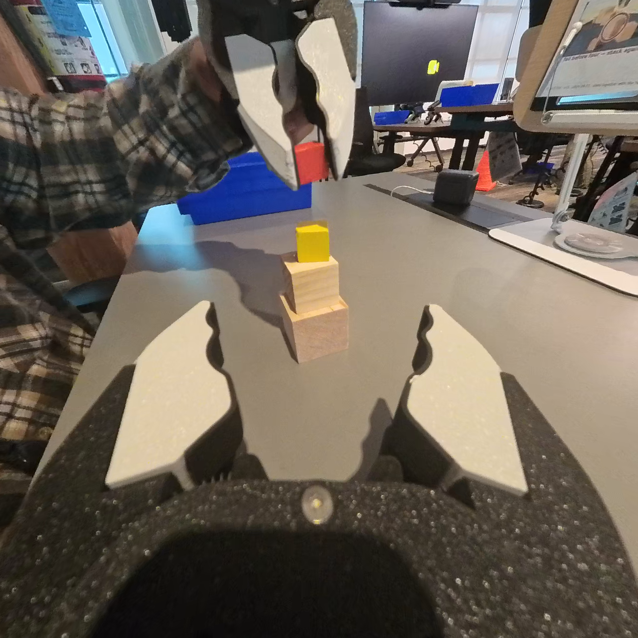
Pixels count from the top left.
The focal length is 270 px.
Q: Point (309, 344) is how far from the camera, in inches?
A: Around 9.4 in.
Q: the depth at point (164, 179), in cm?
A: Around 30.2 cm.
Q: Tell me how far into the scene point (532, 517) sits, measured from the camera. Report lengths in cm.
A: Around 5.2 cm.
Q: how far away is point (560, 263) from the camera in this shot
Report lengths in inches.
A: Around 13.9 in.
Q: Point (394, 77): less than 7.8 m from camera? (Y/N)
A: Y.
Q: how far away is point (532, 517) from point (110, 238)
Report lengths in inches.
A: Around 37.7 in.
